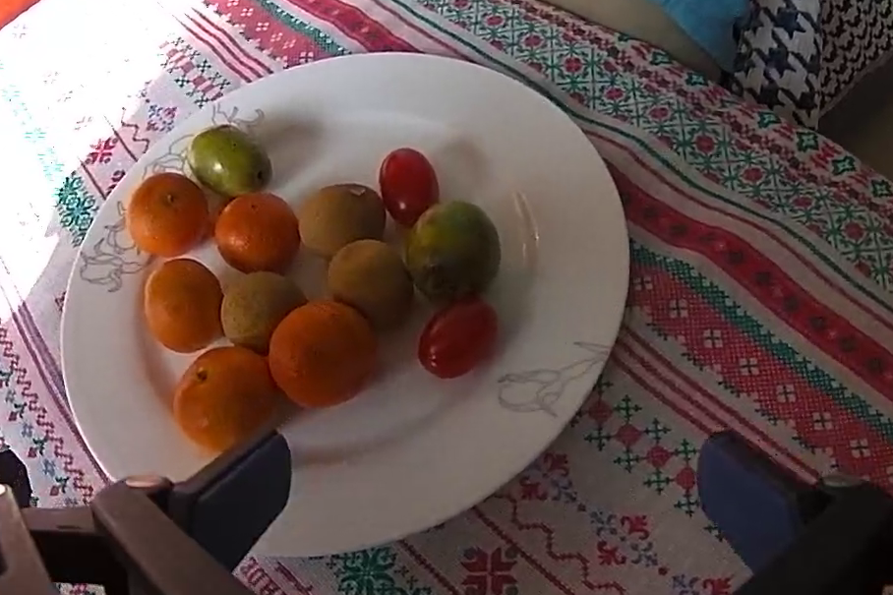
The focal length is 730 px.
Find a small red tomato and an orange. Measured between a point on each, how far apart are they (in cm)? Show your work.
Small red tomato: at (456, 342), depth: about 21.2 cm
Orange: at (320, 346), depth: about 20.2 cm
Difference across the image: about 3.8 cm
Depth difference = 21.2 - 20.2 = 1.0 cm
Straight-line distance = sqrt(difference across the image^2 + depth difference^2) = sqrt(3.8^2 + 1.0^2) = 3.9 cm
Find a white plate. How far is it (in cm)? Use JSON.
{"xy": [391, 461], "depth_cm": 20.3}
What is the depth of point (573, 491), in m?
0.202
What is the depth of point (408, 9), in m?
0.317
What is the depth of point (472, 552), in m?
0.194
